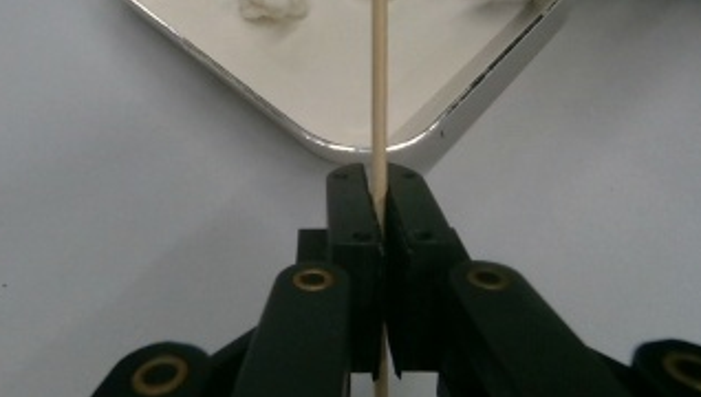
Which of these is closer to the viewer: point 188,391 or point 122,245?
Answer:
point 188,391
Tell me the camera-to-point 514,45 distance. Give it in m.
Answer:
0.169
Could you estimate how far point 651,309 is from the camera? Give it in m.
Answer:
0.149
